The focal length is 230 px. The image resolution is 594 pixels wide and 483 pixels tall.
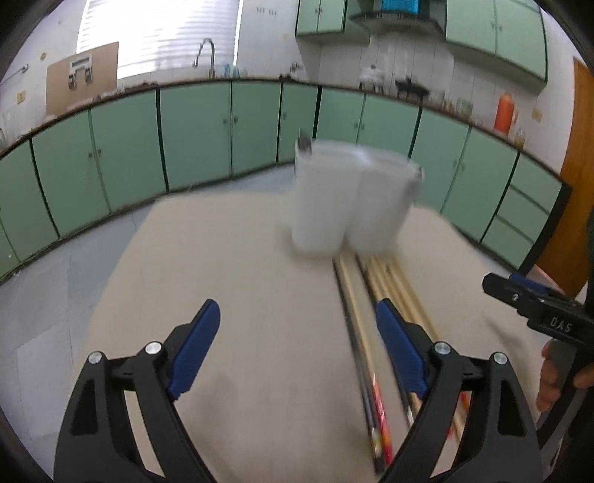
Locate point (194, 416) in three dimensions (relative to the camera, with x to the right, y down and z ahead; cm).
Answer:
(-7.9, 13.0, 12.3)

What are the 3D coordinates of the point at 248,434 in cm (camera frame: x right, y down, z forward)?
(-3.6, 13.7, 12.0)

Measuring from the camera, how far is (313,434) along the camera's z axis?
124 millimetres

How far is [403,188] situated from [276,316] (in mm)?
191

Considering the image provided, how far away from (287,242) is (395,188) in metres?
0.152

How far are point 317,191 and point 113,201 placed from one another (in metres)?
1.453

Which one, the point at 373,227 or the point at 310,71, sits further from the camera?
the point at 310,71

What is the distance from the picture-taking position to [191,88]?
3.406 ft

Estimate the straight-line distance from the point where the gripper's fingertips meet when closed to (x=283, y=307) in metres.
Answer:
0.093

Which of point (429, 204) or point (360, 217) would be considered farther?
point (429, 204)

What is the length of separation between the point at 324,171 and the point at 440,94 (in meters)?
1.622

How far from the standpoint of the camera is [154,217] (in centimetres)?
31.6

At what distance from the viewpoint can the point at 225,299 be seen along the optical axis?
21.8 cm

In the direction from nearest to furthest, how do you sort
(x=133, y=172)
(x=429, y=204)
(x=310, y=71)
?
(x=133, y=172)
(x=429, y=204)
(x=310, y=71)

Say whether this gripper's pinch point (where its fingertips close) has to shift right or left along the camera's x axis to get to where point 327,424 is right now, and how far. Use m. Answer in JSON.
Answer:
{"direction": "right", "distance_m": 0.022}

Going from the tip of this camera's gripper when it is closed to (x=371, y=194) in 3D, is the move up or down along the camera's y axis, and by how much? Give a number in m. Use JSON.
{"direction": "up", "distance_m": 0.089}

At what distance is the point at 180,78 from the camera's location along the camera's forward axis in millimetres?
1309

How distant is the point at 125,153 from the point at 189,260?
50.06 inches

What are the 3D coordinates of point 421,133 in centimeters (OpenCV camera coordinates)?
(84.3, -75.8, 127.4)

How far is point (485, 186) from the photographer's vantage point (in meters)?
1.069

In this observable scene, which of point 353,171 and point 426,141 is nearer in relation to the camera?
point 353,171

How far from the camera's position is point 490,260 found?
3.833 ft

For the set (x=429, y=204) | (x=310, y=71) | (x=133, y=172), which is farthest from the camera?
(x=310, y=71)

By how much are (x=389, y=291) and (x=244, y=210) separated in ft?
0.800

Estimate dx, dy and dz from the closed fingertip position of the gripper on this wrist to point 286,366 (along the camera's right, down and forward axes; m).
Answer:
(-0.009, 0.066, 0.039)

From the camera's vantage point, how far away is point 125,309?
18.5 centimetres

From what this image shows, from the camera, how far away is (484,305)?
0.753ft
